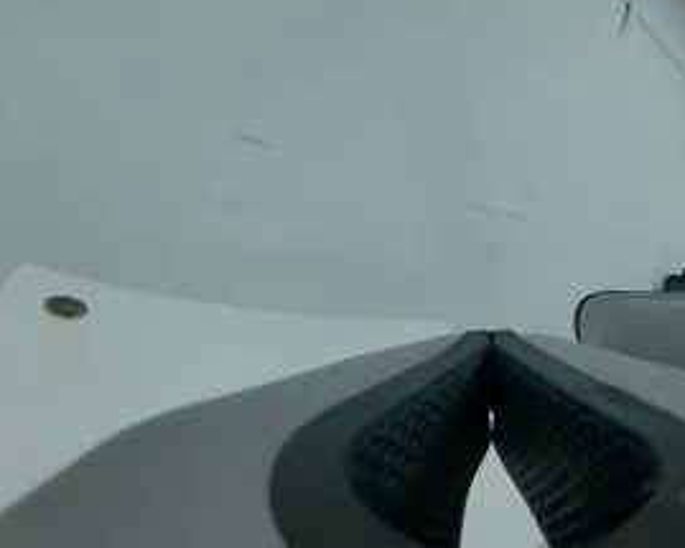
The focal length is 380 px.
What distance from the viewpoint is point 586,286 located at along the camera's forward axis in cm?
150.7

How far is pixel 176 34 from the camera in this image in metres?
0.75

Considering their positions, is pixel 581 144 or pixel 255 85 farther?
pixel 581 144

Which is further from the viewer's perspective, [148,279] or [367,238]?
[367,238]

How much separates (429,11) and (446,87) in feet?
0.74

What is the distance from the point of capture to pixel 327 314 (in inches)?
44.35

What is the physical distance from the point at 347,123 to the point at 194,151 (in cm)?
36.6

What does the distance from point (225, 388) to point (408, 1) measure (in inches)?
37.36

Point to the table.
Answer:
(108, 358)

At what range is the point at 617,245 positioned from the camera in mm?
1507

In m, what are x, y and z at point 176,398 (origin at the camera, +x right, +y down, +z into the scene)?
(-0.217, 0.166, 0.540)

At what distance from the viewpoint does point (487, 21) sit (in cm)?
91.4

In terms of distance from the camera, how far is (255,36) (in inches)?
31.33

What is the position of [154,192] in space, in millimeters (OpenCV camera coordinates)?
(-426, -158, 879)

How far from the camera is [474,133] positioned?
105.2 centimetres

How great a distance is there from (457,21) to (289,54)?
1.613ft

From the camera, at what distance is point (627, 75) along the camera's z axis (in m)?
1.17

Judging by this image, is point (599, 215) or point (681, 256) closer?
point (599, 215)
